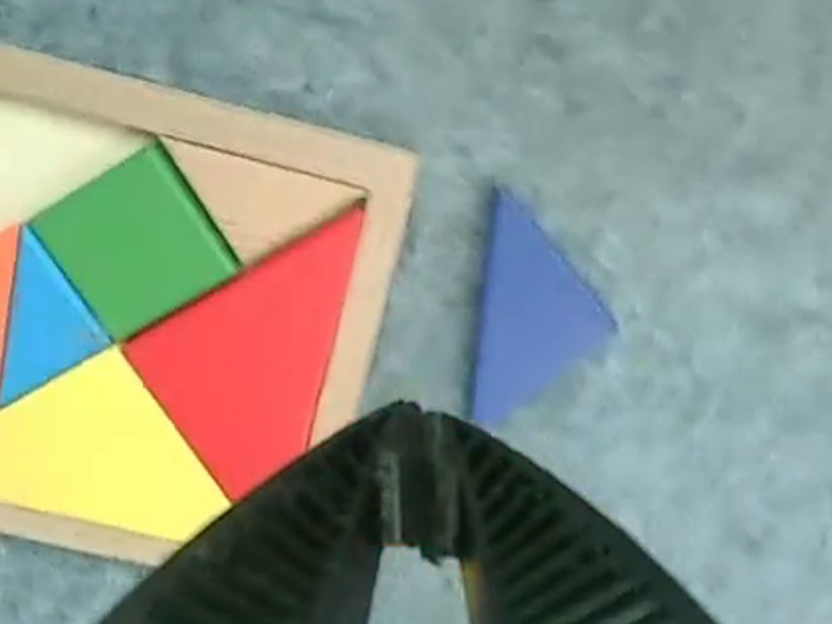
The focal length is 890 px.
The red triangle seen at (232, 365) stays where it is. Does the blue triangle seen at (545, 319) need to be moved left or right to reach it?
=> Left
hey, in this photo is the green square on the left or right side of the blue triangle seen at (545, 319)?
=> Left
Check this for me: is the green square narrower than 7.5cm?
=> Yep
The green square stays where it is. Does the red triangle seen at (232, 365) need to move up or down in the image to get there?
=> Up
